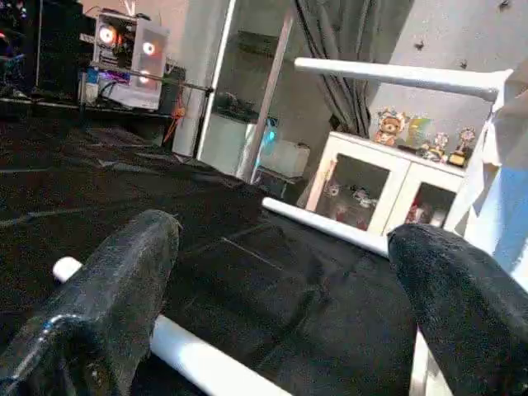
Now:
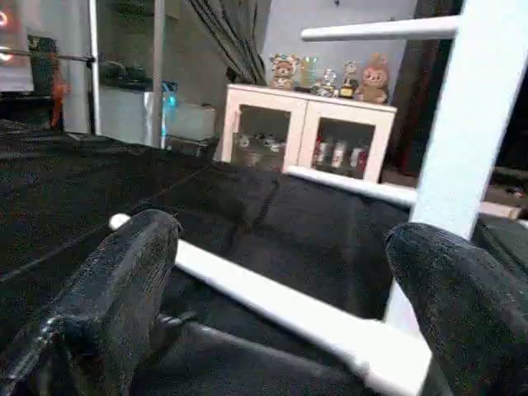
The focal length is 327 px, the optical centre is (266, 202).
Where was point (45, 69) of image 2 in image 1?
[172, 93]
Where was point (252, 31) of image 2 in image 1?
[364, 84]
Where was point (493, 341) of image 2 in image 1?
on the gripper
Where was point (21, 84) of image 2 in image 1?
[149, 103]
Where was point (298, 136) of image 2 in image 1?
[393, 196]
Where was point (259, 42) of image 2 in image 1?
[370, 95]
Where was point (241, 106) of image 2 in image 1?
[338, 154]
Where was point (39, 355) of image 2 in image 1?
on the gripper
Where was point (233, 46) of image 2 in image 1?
[342, 95]
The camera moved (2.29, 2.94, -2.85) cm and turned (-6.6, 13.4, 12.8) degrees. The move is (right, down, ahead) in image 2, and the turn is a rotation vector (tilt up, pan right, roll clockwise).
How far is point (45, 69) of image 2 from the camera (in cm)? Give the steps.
Same point in image 1: (172, 93)
Lens distortion: small
With the camera's turn undone = (172, 93) rotated by (6.6, -13.4, -12.8) degrees = (44, 71)
Disparity in y = 71 − 69 = 2 px, too small to triangulate
Depth by eye ≈ 154.1 cm
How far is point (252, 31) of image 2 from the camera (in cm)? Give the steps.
Same point in image 1: (364, 84)
Lens distortion: small
With the camera's turn undone = (364, 84) rotated by (6.6, -13.4, -12.8) degrees = (255, 33)
Disparity in x = 255 − 252 = 3 px, too small to triangulate
Depth by eye ≈ 153.7 cm
